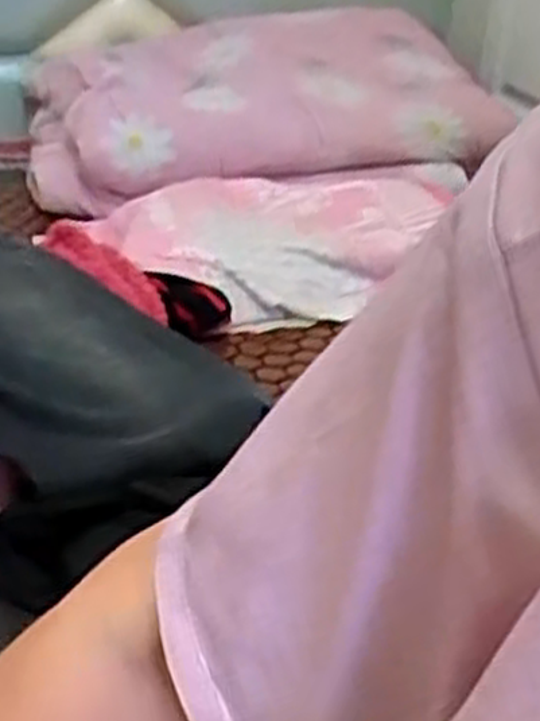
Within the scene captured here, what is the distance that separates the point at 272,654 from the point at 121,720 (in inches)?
3.46

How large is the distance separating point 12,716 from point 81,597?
0.049m

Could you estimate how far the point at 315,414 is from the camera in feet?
0.948

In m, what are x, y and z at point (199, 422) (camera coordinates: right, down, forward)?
(-0.055, 0.049, 0.834)

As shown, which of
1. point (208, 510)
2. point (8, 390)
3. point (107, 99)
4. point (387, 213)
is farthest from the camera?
point (107, 99)

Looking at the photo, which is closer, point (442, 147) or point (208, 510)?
point (208, 510)

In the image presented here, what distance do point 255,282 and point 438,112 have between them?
0.543 meters

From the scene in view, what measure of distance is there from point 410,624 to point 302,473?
0.050 meters

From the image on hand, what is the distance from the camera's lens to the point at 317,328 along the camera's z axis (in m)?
1.206

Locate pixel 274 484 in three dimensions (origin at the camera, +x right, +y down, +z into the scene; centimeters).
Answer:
(0.1, 3.4, 29.3)

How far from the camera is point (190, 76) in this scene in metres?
1.576

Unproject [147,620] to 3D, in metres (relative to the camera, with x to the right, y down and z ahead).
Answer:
(-0.041, 0.087, 0.352)

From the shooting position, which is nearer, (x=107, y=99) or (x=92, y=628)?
(x=92, y=628)

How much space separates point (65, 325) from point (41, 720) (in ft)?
1.897

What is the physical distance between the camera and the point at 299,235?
1292mm

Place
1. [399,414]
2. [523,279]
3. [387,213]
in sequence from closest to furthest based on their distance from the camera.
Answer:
[523,279], [399,414], [387,213]

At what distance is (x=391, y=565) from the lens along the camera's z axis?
25.6 cm

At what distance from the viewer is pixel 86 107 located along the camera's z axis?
60.59 inches

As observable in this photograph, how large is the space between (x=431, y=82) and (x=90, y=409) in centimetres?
97.9

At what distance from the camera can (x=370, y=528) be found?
10.12 inches

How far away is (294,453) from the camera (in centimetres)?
29.0

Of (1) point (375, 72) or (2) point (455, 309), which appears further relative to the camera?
(1) point (375, 72)

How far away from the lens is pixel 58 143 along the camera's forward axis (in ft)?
5.071
